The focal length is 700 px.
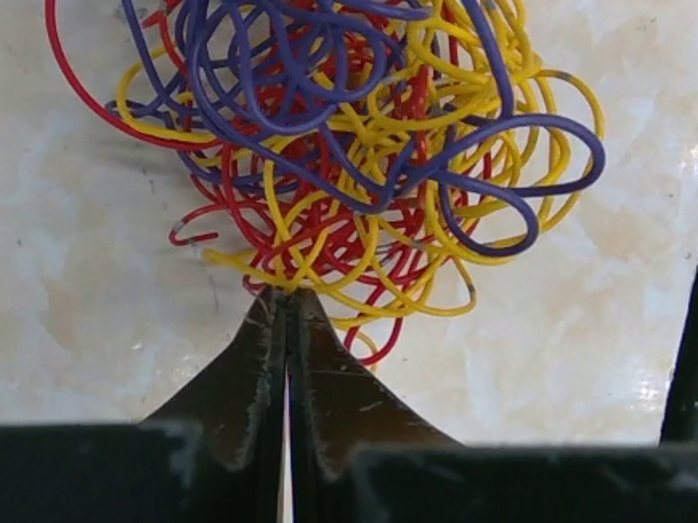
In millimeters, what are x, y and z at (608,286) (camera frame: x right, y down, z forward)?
(74, 7, 207)

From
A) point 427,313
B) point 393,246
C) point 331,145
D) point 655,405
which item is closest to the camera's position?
point 331,145

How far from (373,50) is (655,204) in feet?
0.35

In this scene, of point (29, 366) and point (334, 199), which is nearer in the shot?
point (334, 199)

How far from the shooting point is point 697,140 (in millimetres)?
200

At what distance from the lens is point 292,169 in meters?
0.15

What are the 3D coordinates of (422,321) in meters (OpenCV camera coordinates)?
(0.020, 0.017, 0.199)

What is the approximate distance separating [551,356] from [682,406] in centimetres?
4.8

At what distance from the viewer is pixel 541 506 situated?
0.03 metres

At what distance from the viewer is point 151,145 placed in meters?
0.17

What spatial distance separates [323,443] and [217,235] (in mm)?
116

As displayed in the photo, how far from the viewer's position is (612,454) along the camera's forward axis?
35mm

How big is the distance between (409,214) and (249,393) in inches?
3.36

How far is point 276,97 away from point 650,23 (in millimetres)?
109

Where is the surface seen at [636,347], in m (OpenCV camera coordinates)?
(0.084, 0.025, 0.214)

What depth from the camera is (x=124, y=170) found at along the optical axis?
172 mm

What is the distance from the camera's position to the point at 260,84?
147 mm

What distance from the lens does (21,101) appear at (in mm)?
162

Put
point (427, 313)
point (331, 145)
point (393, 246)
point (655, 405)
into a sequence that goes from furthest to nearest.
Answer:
point (655, 405) → point (427, 313) → point (393, 246) → point (331, 145)

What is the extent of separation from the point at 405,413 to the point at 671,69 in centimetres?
15.3

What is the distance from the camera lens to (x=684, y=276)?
0.21 metres

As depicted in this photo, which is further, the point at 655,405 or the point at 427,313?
the point at 655,405

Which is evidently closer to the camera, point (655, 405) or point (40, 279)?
point (40, 279)
